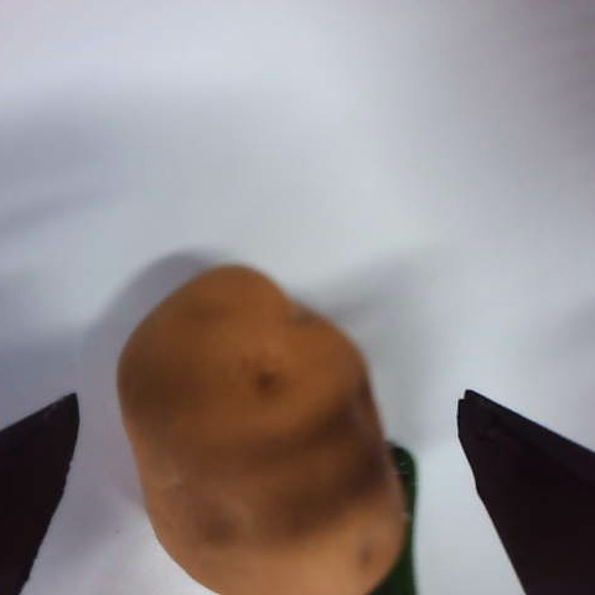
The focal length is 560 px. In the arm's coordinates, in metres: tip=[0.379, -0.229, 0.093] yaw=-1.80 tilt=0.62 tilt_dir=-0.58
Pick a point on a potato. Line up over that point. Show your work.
Potato: at (255, 435)
Spot straight below the gripper: (266, 433)
Offset right in the picture: about -0.003 m
Offset up in the picture: about -0.001 m
Picture right, in the arm's axes = (cos(yaw), sin(yaw)) = (cos(-1.80), sin(-1.80)) = (-0.227, -0.974)
Picture up, in the arm's axes = (-sin(yaw), cos(yaw)) = (0.974, -0.227)
Move = offset right * picture right + offset up * picture up = -0.003 * (-0.227, -0.974) + (-0.001) * (0.974, -0.227) = (0.000, 0.003) m
Target = tip + move = (0.379, -0.229) + (0.000, 0.003) = (0.379, -0.226) m
Length of the move = sqrt(0.000^2 + 0.003^2) = 0.003 m
Already lined up (within 0.02 m)? 0.003 < 0.02, so yes
